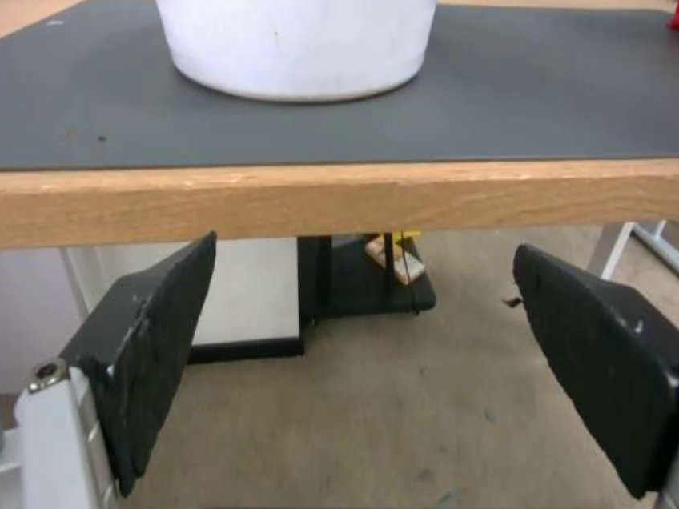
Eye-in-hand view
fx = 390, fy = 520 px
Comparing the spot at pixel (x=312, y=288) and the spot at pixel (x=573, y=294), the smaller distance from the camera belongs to the spot at pixel (x=573, y=294).
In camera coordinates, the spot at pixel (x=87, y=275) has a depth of 88 cm.
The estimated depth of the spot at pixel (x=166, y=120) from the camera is 22 cm.
